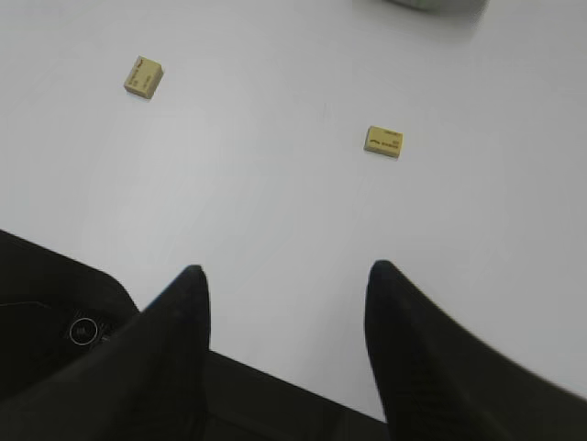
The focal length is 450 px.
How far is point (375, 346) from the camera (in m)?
0.113
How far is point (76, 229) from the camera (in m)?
0.374
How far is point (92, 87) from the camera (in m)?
0.404
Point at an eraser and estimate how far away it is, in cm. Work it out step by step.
Pixel: (141, 83)
Endpoints: (136, 94), (152, 61)
Apparent span = √((152 − 136)² + (94 − 61)²) = 37 px
Real span ≈ 3.3 cm
Distance = focal length × real span ÷ apparent span = 450 × 3.3 ÷ 37 = 40.1 cm
